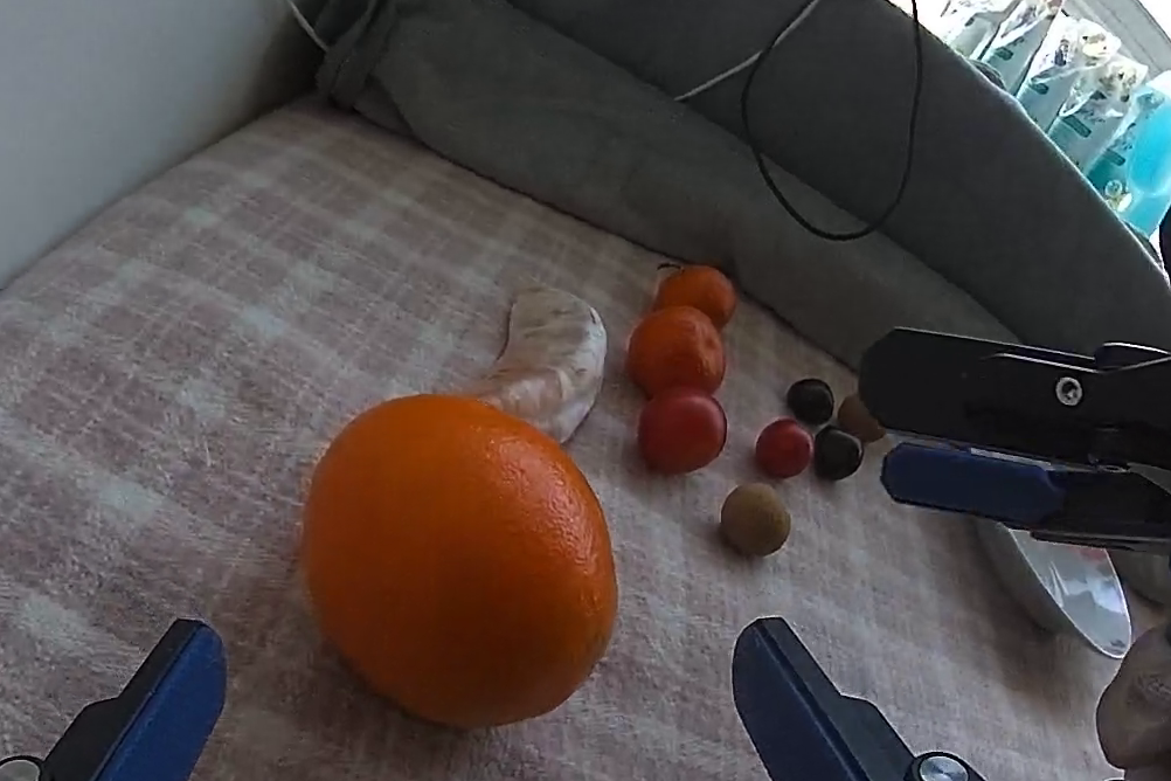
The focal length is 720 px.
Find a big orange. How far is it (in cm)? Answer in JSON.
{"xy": [461, 560], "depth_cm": 12.9}
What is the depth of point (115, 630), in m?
0.139
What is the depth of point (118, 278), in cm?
20.8
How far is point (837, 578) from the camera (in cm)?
25.8
